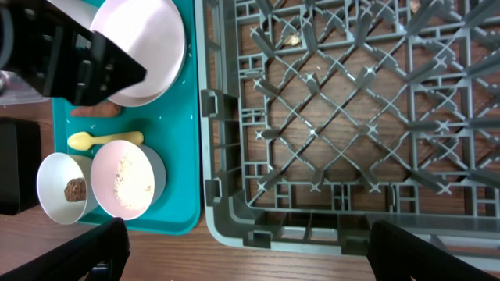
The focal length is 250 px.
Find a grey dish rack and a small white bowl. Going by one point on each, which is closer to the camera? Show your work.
Grey dish rack: pixel (282, 225), depth ≈ 29.2 cm
Small white bowl: pixel (63, 167), depth ≈ 44.1 cm
Comparison: 29.2 < 44.1
Closer to the camera: grey dish rack
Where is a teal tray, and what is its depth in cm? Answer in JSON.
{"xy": [166, 119], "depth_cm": 39.7}
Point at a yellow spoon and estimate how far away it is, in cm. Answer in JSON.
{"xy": [82, 140], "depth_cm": 43.6}
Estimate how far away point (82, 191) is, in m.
0.43
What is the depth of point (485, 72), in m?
0.24
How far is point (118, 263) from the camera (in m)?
0.09
